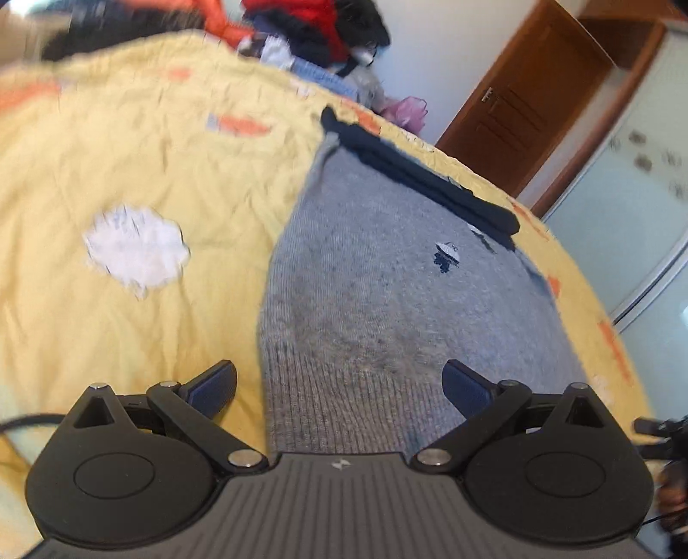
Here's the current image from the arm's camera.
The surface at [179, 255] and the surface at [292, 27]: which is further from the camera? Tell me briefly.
I think the surface at [292, 27].
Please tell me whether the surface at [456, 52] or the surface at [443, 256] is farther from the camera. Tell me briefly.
Farther: the surface at [456, 52]
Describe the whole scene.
A grey ribbed garment with a dark collar lies spread on a yellow bedspread with white and orange patches. Behind it are a pile of clothes, a brown wooden door and pale glossy panels on the right. The black jaws of a gripper with dark blue pads are in the foreground, and part of another black device is at the right edge.
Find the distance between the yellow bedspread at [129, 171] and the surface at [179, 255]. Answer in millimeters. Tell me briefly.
They're about 92mm apart.
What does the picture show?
A grey garment with a dark collar is laid out on a yellow patterned bedspread, with a black gripper in the foreground.
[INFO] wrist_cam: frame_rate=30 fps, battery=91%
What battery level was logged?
The logged battery level was 91%.
